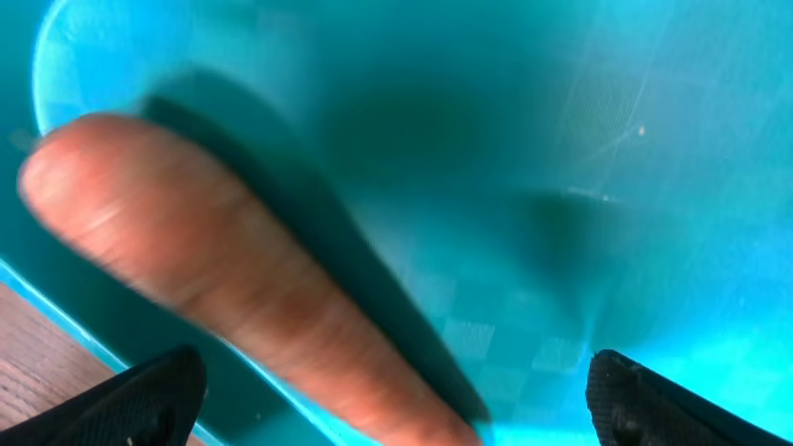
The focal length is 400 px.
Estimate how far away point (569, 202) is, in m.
0.088
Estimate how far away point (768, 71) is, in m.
0.075
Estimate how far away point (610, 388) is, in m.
0.087
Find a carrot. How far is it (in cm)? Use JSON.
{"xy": [125, 190], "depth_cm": 7.0}
